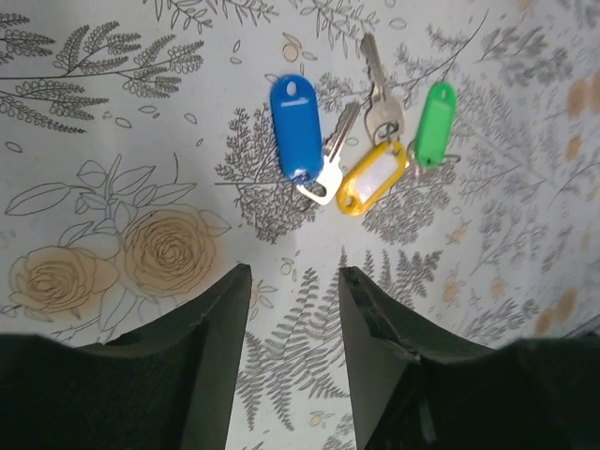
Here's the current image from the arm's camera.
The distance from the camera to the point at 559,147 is 11.3 inches.
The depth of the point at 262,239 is 6.8 inches.
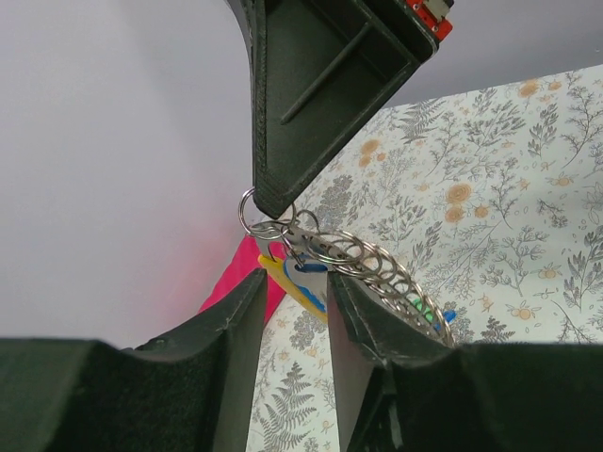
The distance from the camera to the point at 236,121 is 33.8 inches.
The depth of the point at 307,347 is 23.1 inches.
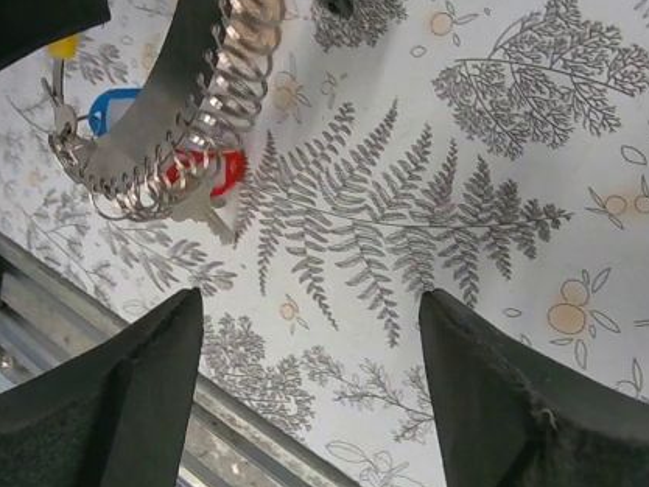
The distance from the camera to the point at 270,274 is 11.5 inches.
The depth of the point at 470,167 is 9.3 inches.
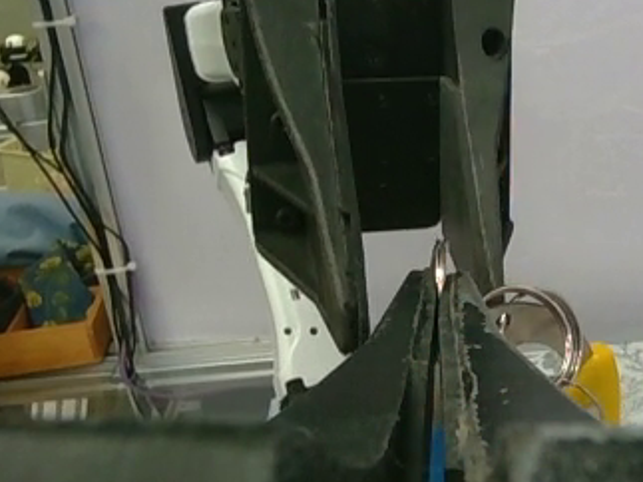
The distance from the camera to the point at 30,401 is 34.4 inches.
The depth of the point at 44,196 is 43.1 inches.
